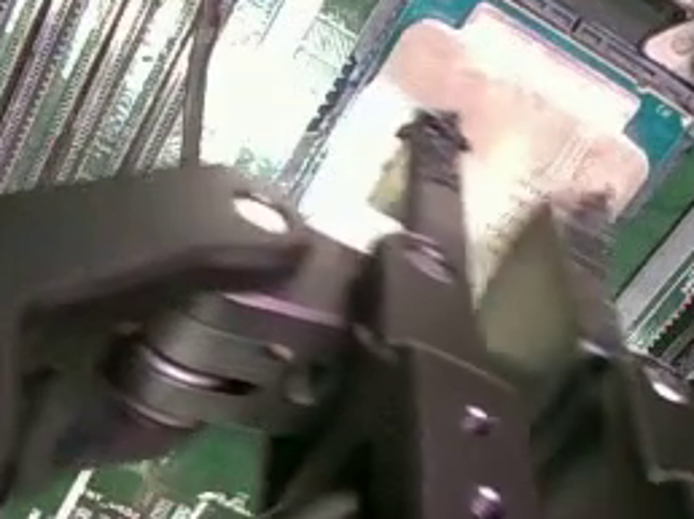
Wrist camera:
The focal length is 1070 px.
Which of these is closer to the viewer: point <663, 111> or point <55, 227>?
point <55, 227>
How far from the camera would you say point <501, 498> is? Use cm. No need to be exact. Say it as you would aloud.
eight centimetres
How far does the camera sit from point <316, 38>? Use cm. No need to be exact. Say it as you would aloud.
sixteen centimetres
How far does point <22, 246> lie from the point of view of this shot? Use cm. No need to be exact. Say it as you would aloud.
nine centimetres
How far is point <652, 512> from me, looking through this camera? Use cm. No need to be exact. Say it as you would aloud.
ten centimetres
distance point <663, 111> and point <652, 512>
Use cm. No need to be exact. Say it as you would aloud.
seven centimetres
